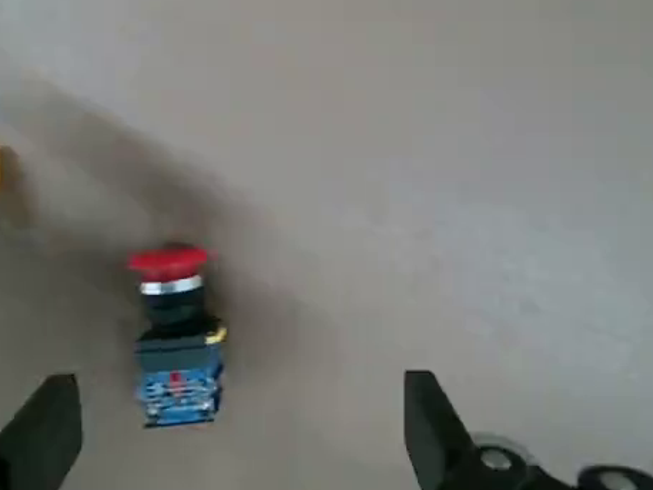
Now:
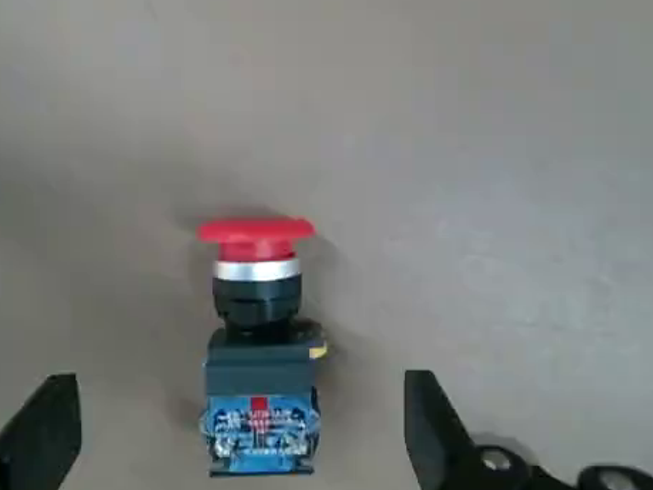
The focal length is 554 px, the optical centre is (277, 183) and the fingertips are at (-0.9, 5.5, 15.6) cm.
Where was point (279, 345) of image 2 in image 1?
[189, 336]
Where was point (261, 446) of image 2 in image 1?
[178, 405]
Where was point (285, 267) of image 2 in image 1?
[193, 281]
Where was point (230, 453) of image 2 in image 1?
[157, 412]
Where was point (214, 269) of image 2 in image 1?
[139, 288]
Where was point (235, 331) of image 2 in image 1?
[158, 328]
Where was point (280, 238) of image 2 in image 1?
[188, 264]
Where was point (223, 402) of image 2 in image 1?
[150, 377]
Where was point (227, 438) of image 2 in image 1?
[155, 401]
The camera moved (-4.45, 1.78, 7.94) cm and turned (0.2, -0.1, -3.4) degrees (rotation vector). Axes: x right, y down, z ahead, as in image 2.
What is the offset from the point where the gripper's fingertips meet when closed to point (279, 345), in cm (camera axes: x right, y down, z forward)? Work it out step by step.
Same point in image 1: (189, 336)
Lens distortion: small
Without the rotation = (189, 336) rotated by (-0.2, 0.1, 3.4) degrees = (181, 333)
Parallax in x = 181 - 279 = -98 px
Pixels from centre = 181 - 277 = -96 px
Depth = (focal length * move right - pixels from centre * move ahead) / parallax = (554 * (-4.45) - (-96) * 7.94) / (-98) = (-2465.3 - (-762.24)) / (-98) = -1703.06 / (-98) = 17.4 cm
Right of the camera = (x - centre x) * depth / focal length = (279 - 277) * 17.4 / 554 = 0.1 cm
Down from the camera = (y - centre y) * depth / focal length = (345 - 183) * 17.4 / 554 = 5.1 cm
Offset = (right, down, depth) - fingertips = (0.1, 5.1, 17.4) - (-0.9, 5.5, 15.6) = (1.0, -0.4, 1.8) cm
Between the fingers? no
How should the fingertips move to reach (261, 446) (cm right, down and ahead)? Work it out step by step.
Same point in image 1: (178, 405)
Lens distortion: small
Without the rotation = (178, 405) rotated by (-0.2, 0.1, 3.4) degrees = (166, 401)
Parallax in x = 166 - 261 = -95 px
Pixels from centre = 166 - 277 = -111 px
Depth = (focal length * move right - pixels from centre * move ahead) / parallax = (554 * (-4.45) - (-111) * 7.94) / (-95) = (-2465.3 - (-881.34)) / (-95) = -1583.96 / (-95) = 16.7 cm
Right of the camera = (x - centre x) * depth / focal length = (261 - 277) * 16.7 / 554 = -0.5 cm
Down from the camera = (y - centre y) * depth / focal length = (446 - 183) * 16.7 / 554 = 7.9 cm
Offset = (right, down, depth) - fingertips = (-0.5, 7.9, 16.7) - (-0.9, 5.5, 15.6) = (0.4, 2.4, 1.1) cm
Between the fingers? no
